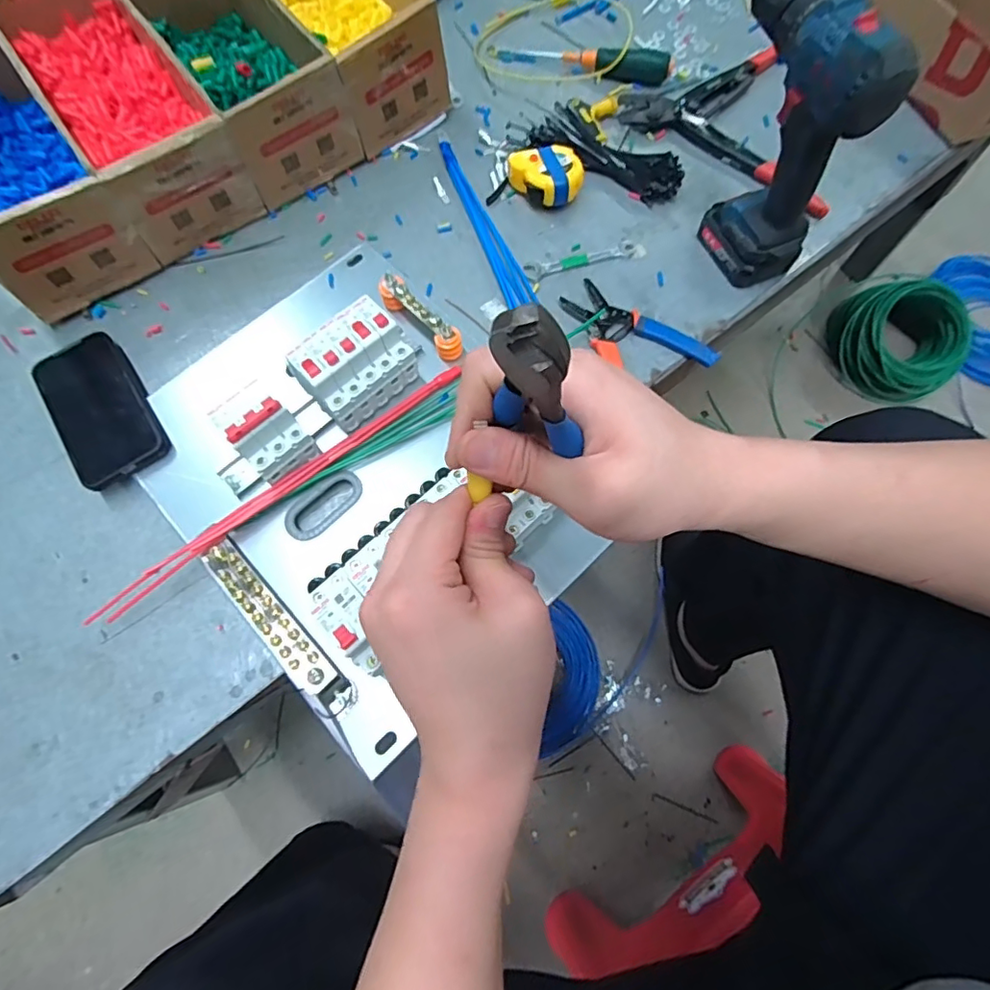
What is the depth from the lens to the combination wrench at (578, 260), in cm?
59.3
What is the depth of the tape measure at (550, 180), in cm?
61.0
